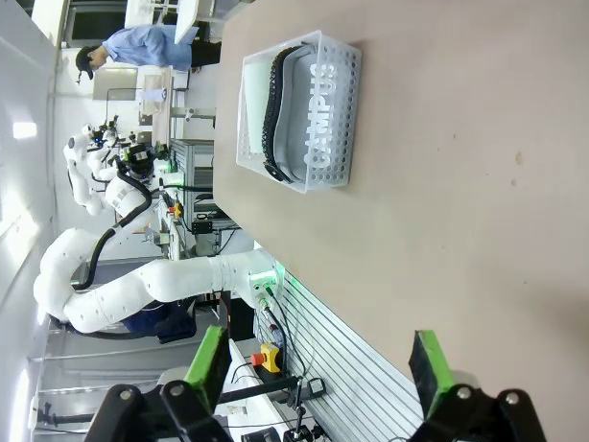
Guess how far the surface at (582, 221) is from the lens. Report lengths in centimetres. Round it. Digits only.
21
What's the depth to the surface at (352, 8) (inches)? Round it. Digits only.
17
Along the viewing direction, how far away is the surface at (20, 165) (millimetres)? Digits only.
2875
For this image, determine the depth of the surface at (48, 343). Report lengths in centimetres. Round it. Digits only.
312
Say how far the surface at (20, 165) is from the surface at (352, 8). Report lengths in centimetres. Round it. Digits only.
389
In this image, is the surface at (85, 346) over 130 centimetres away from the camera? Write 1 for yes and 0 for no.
1
